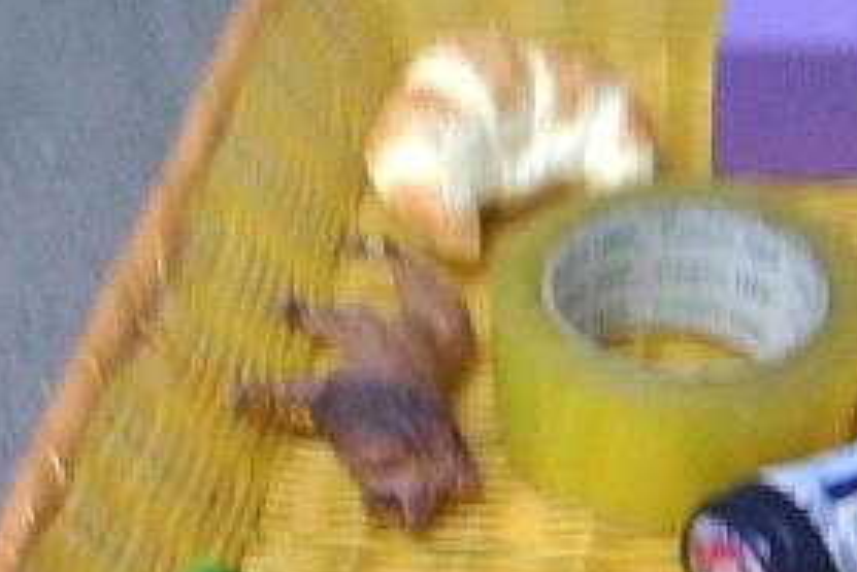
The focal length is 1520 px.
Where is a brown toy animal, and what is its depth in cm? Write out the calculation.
Location: (382, 409)
Edge pixels: (292, 299), (462, 434)
Apparent size = √((462 - 292)² + (434 - 299)²) = 217 px
True size ≈ 6.7 cm
Depth = focal length × true size / apparent size = 1520 × 6.7 / 217 = 46.9 cm
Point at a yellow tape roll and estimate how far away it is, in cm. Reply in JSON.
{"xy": [623, 431], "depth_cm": 40.9}
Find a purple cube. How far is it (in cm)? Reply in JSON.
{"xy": [815, 7], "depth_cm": 50.1}
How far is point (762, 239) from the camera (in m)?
0.458
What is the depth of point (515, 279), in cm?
44.2
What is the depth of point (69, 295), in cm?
54.2
